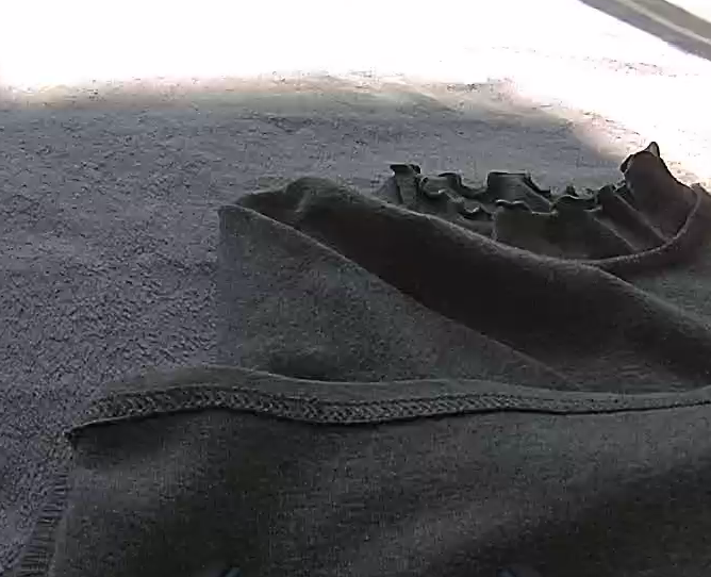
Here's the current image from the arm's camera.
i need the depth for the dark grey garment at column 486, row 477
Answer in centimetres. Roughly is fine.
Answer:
19
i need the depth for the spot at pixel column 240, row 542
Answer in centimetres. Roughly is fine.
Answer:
17
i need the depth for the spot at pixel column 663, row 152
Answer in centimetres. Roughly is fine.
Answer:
39
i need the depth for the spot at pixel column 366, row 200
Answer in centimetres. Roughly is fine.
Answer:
27
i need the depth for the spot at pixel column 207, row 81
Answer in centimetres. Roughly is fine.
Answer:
41
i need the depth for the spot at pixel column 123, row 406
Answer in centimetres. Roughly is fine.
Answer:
19
